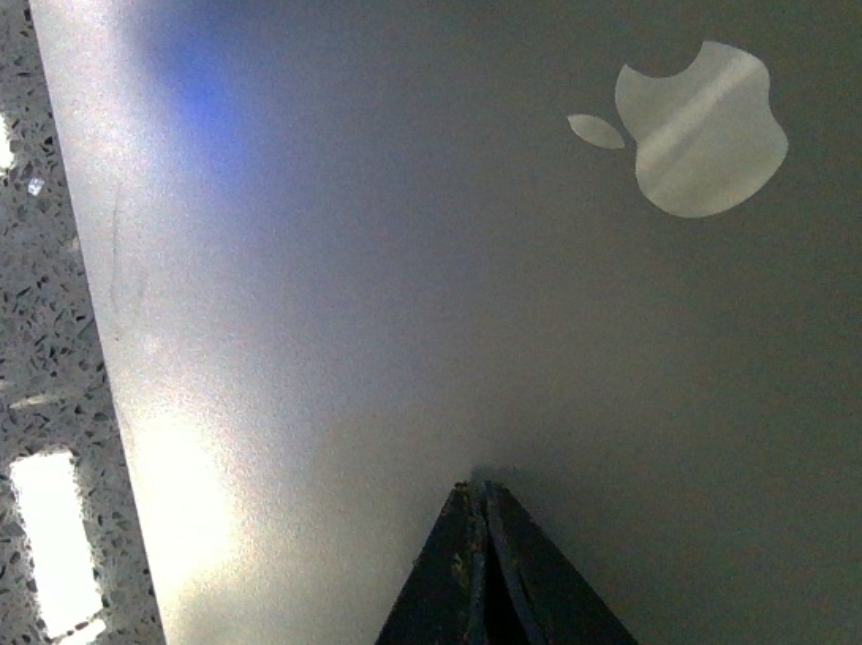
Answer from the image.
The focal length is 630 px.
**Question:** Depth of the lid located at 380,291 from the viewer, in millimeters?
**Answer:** Approximately 106 millimeters

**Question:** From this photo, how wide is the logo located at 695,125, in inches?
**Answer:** Approximately 1.0 inches

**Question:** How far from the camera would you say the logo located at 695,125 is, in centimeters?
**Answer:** Approximately 10.9 centimeters

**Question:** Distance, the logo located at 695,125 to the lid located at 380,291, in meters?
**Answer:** Approximately 0.062 meters

